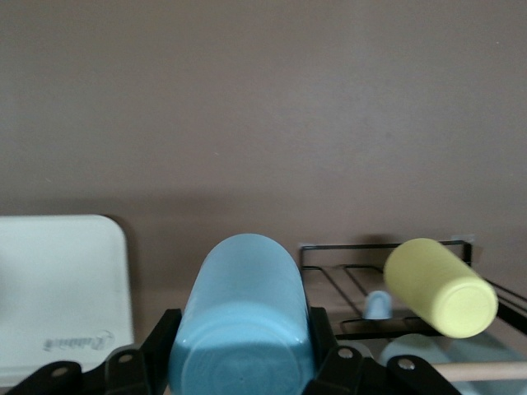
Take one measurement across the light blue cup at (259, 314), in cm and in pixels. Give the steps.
Physical span ≈ 5.1 cm
Edges: (184, 314), (306, 314)
Span in pixels = 306 − 184 = 122 px
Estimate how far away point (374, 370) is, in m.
0.109
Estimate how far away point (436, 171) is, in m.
0.416
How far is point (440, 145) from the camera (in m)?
0.412
